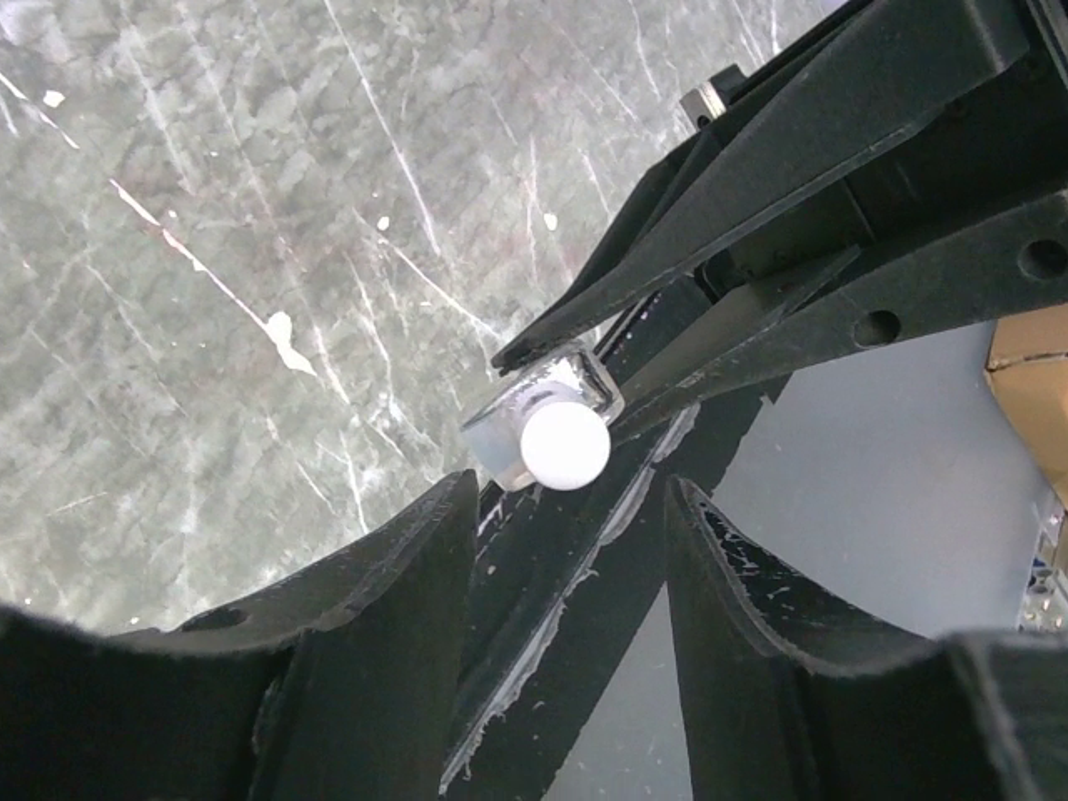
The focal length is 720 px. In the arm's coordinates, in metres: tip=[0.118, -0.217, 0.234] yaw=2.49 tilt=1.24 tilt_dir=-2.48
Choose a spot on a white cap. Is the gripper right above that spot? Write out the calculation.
White cap: pixel (566, 433)
Where the gripper would land: (294, 545)
Error right in the picture ~ -0.018 m (measured in the arm's xy plane; from this camera angle, the point appears right of the landing spot)
Error up in the picture ~ 0.005 m
Picture right, in the arm's axes = (cos(yaw), sin(yaw)) = (cos(2.49), sin(2.49)) = (-0.795, 0.606)
Picture up, in the arm's axes = (-sin(yaw), cos(yaw)) = (-0.606, -0.795)
Move = error right * picture right + error up * picture up = -0.018 * (-0.795, 0.606) + 0.005 * (-0.606, -0.795) = (0.011, -0.015) m
Goal = tip + move = (0.118, -0.217) + (0.011, -0.015) = (0.129, -0.232) m
Length of the move = sqrt(0.011**2 + (-0.015)**2) = 0.019 m
Lined up (within 0.02 m)? 0.019 < 0.02, so yes
